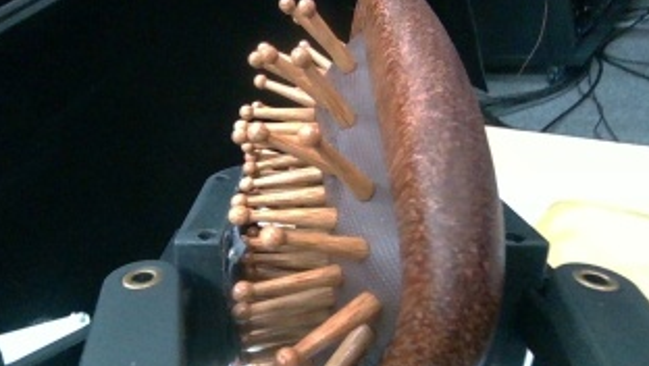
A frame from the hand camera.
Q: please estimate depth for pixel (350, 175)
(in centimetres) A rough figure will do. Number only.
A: 9
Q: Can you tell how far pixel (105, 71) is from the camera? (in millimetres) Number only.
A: 1053
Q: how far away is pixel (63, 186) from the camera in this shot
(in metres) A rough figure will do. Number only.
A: 1.06
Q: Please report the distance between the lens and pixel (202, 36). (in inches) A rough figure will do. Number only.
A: 47
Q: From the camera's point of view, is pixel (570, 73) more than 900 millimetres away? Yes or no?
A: yes
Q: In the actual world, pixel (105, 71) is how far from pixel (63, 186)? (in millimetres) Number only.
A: 296
